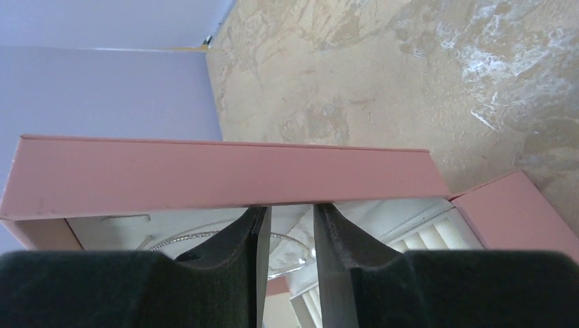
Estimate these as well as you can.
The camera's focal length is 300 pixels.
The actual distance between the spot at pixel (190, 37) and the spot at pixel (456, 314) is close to twenty-seven inches.
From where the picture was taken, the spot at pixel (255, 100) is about nineteen inches away.
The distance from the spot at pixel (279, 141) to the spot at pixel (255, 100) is three inches.
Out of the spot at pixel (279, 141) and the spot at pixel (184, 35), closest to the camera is the spot at pixel (279, 141).
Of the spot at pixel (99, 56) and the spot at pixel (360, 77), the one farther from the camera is the spot at pixel (99, 56).
